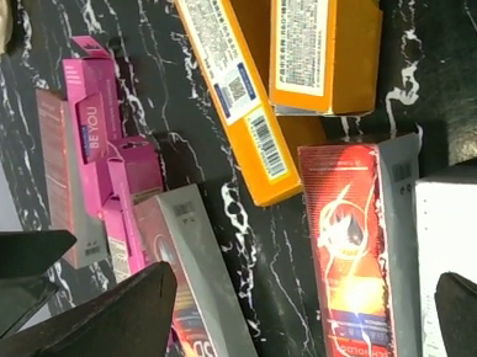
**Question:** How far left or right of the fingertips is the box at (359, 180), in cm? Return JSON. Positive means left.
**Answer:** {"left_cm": -3.1}

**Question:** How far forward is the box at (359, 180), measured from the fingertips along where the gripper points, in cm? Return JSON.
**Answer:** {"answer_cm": 9.9}

